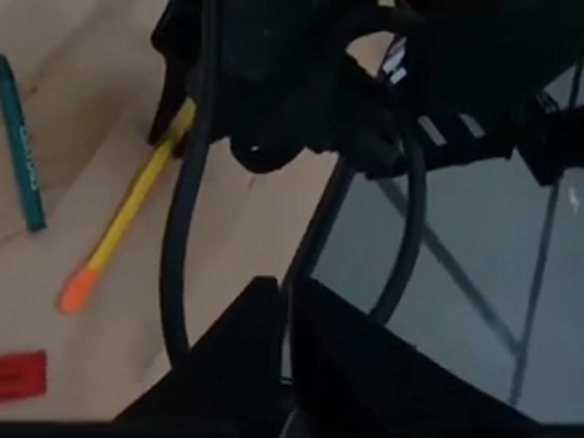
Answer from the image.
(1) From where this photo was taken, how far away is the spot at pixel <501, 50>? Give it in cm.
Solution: approximately 20.5 centimetres
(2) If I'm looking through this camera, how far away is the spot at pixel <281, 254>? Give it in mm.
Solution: approximately 408 millimetres
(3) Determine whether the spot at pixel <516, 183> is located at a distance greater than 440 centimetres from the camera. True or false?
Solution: false
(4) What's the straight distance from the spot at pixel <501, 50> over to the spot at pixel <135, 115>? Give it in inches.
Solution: approximately 8.1 inches
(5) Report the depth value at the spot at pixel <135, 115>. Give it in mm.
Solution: approximately 336 millimetres
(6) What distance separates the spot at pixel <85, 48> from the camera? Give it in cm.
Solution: approximately 31.7 centimetres
